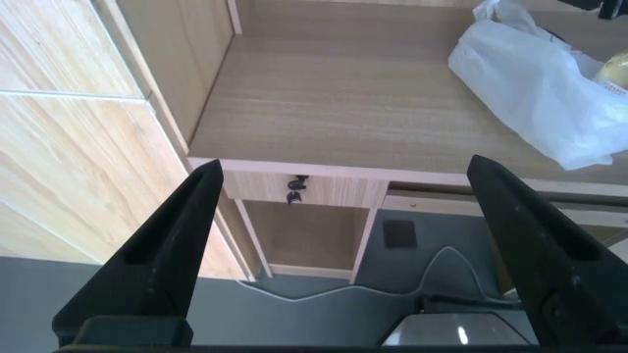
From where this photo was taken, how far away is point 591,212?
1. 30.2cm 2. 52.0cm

2

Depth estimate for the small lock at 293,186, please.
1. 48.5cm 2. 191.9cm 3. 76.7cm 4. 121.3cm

1

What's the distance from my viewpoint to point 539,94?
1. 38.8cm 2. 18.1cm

1

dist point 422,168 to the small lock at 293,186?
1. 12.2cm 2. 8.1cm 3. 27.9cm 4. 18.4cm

4

